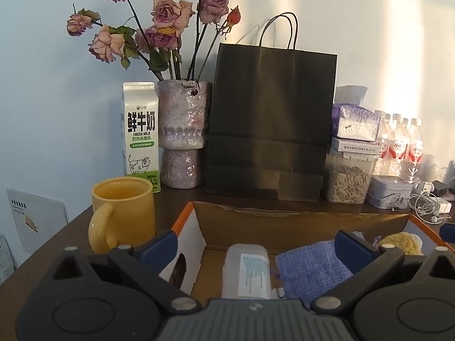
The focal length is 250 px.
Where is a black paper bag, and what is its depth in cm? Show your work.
Position in the image: (272, 122)
Edges: (261, 198), (278, 48)
Size in the image = sqrt((278 - 261)^2 + (198 - 48)^2) = 151 px
True size: about 33.0 cm
Depth = focal length * true size / size in the image = 250 * 33.0 / 151 = 54.6 cm
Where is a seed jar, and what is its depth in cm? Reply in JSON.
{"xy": [349, 178], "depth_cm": 53.0}
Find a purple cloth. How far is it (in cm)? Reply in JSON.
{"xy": [311, 268], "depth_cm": 21.6}
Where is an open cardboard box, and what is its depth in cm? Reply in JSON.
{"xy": [291, 227], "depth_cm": 32.3}
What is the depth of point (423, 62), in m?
0.561
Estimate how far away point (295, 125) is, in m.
0.509
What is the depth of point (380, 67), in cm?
57.1
